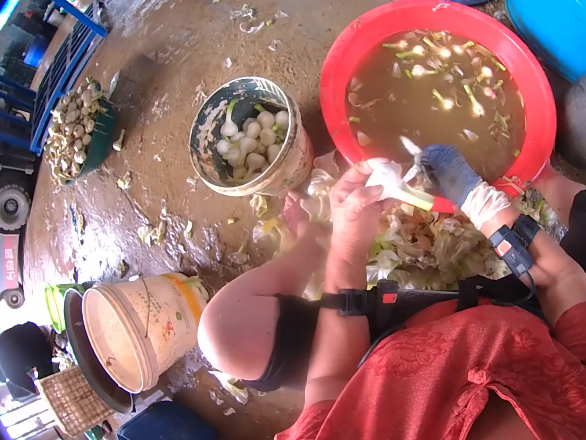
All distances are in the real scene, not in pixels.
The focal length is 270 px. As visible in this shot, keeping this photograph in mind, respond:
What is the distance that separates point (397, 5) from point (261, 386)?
855 millimetres

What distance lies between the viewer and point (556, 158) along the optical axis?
466 mm

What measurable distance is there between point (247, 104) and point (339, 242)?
1.584 ft

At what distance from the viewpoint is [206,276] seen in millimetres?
809

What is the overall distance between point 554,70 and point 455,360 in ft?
3.169

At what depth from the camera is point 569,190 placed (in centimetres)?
33.5

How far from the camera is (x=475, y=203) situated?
31.1 centimetres

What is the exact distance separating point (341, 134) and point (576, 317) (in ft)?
1.743

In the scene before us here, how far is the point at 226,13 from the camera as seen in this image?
0.870 m

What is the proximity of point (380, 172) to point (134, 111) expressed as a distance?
3.591 feet

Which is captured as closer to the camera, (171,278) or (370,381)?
(370,381)

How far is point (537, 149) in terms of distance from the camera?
0.408 m

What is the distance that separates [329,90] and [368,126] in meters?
0.135

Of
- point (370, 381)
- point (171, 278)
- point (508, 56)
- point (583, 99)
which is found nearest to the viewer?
point (370, 381)

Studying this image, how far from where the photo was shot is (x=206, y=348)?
1.051ft

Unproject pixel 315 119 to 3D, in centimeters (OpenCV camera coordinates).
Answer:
(5.4, -28.1, 72.3)

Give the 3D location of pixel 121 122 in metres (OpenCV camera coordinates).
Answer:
(-0.783, -0.402, 0.947)

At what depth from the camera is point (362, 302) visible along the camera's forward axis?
0.333 meters

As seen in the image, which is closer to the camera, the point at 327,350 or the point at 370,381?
the point at 370,381

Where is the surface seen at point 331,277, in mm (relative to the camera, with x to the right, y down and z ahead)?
(48, 73, 337)

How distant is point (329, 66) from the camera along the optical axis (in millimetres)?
544

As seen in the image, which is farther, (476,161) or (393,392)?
(476,161)

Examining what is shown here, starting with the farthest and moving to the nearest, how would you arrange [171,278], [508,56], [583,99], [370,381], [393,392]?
[171,278], [508,56], [583,99], [370,381], [393,392]
